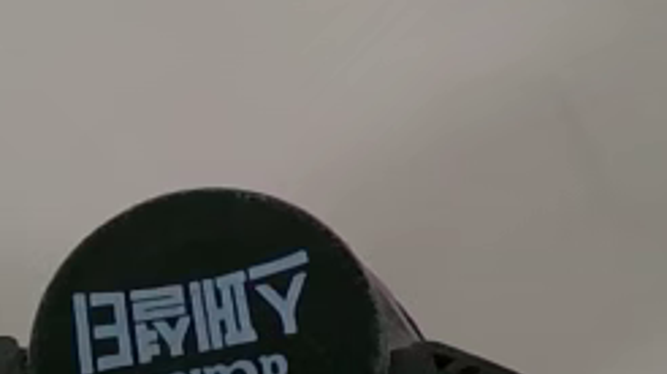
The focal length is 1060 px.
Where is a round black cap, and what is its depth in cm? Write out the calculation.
Position in the image: (207, 350)
Edge pixels: (31, 369), (386, 369)
Span in the image = 386 − 31 = 355 px
Physical span ≈ 3.9 cm
Distance from the camera = focal length × physical span ÷ span in the image = 1060 × 3.9 ÷ 355 = 11.6 cm
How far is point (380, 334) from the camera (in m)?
0.118
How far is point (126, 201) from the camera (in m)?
0.318
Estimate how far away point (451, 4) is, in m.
0.342
